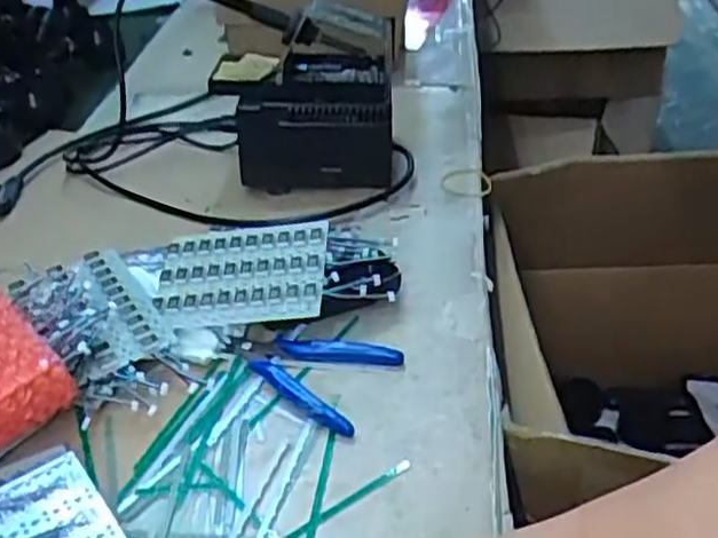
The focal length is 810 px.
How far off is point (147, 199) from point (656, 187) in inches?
20.09

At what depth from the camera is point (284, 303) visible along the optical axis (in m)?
0.575

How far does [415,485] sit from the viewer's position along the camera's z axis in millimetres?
473

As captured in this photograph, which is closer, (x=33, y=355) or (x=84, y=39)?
(x=33, y=355)

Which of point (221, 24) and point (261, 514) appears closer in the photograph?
point (261, 514)

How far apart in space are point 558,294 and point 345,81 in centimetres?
38.6

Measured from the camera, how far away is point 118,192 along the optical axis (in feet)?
2.572

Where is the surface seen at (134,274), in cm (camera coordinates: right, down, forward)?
(-17.7, 0.4, 63.2)

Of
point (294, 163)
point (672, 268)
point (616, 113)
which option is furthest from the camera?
point (616, 113)

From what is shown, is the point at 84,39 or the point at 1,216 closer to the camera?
the point at 1,216

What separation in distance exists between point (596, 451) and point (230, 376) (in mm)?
242

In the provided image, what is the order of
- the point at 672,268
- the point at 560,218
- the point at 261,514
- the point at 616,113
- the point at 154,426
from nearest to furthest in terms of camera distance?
the point at 261,514 < the point at 154,426 < the point at 560,218 < the point at 672,268 < the point at 616,113

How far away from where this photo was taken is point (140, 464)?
1.650 ft

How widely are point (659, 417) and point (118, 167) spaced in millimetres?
705

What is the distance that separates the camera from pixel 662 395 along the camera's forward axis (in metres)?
1.038

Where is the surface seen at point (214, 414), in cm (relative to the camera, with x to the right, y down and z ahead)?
(-9.4, 9.5, 52.6)

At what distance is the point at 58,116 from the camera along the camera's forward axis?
1.012 metres

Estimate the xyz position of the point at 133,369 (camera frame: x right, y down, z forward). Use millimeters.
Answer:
(-153, 68, 544)

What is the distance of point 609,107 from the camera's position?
1.775 metres

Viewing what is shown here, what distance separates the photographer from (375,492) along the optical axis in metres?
0.472

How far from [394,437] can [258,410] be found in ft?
0.312

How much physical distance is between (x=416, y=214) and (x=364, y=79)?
134 millimetres

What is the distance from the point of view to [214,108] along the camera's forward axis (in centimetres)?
85.9
